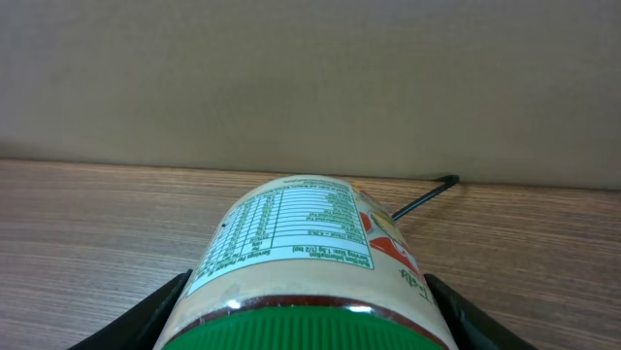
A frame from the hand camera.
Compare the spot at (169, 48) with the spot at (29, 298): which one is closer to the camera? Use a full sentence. Of the spot at (169, 48) and the spot at (29, 298), the shallower in depth is the spot at (169, 48).
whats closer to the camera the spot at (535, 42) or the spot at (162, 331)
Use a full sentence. Depth-wise, of the spot at (535, 42) and the spot at (162, 331), the nearer is the spot at (162, 331).
